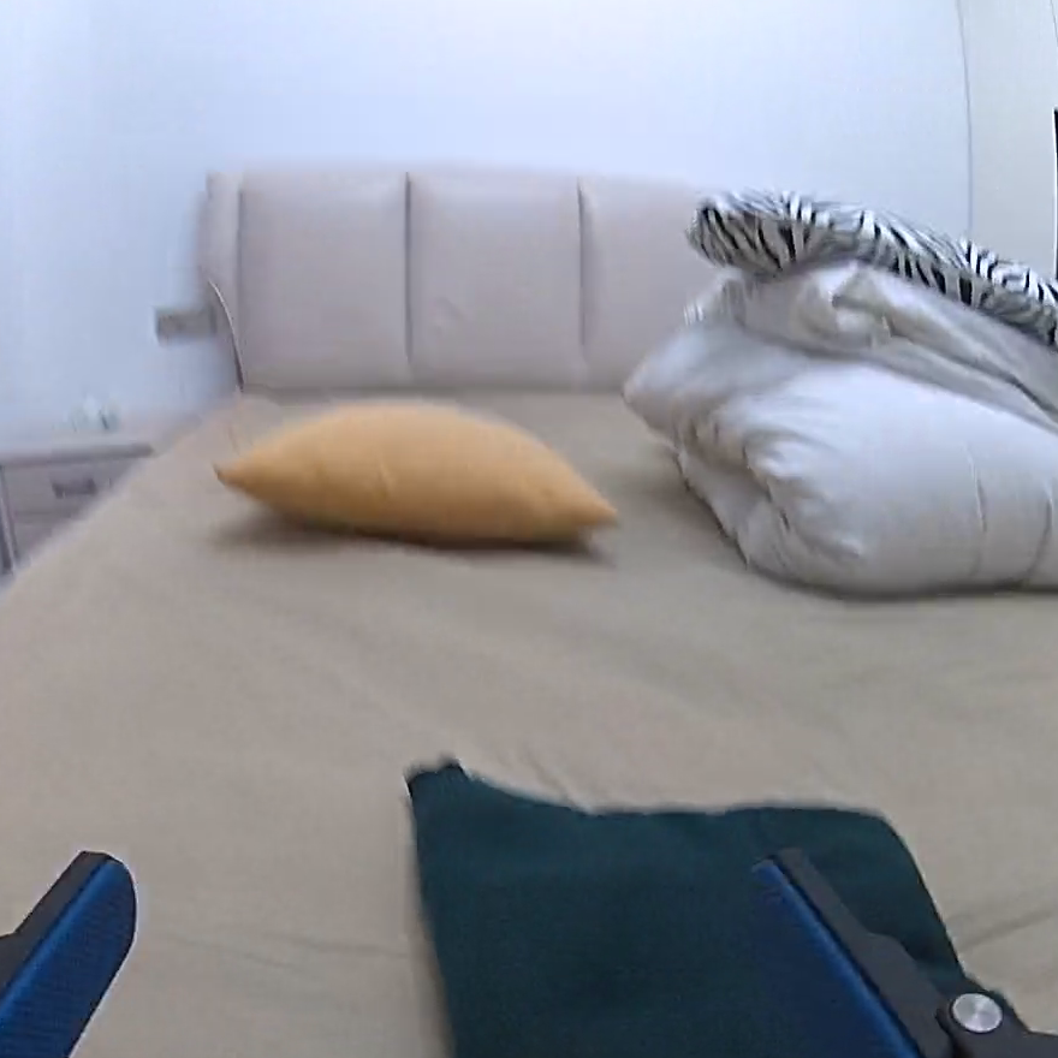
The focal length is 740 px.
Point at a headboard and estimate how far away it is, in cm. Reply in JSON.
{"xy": [438, 289], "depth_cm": 160.2}
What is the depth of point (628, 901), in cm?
28.8
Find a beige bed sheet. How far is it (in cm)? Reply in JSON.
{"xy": [245, 721], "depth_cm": 46.7}
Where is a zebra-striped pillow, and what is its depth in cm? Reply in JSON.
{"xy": [907, 259], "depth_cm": 58.2}
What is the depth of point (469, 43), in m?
1.452
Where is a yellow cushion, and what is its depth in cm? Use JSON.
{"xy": [426, 475], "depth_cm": 71.8}
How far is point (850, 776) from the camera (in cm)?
41.7
